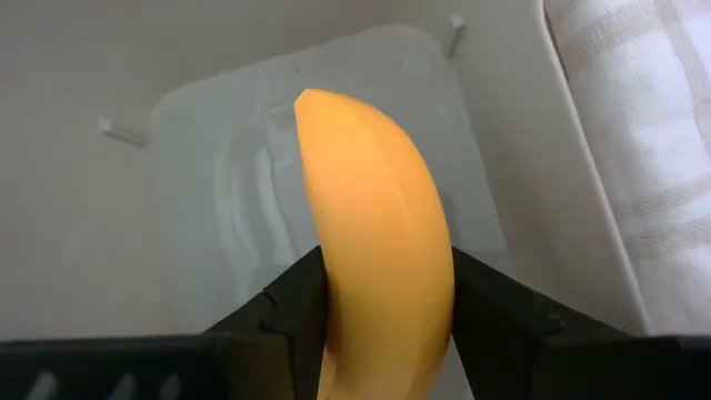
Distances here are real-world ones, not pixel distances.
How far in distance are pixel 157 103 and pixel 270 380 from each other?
4.95 inches

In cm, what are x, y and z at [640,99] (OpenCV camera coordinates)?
(8.1, -3.0, 10.2)

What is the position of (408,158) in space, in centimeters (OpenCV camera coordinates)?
(1.2, -1.1, 8.5)

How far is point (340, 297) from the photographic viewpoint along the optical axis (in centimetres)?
8.5

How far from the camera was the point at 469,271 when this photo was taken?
0.287 feet

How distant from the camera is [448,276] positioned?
8.3 centimetres

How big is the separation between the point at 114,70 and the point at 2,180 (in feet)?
0.153

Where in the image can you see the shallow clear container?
[200,143]

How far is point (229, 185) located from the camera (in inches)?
5.37

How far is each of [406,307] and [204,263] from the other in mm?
88

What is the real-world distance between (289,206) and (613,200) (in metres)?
0.106

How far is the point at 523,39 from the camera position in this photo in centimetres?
8.9

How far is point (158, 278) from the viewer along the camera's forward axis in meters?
0.132

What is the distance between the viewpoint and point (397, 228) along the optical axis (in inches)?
3.12

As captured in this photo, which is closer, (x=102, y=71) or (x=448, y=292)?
(x=448, y=292)

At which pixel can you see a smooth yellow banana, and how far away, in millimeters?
(377, 221), 80 millimeters

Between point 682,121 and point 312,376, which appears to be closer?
point 312,376

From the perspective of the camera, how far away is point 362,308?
8.3 centimetres
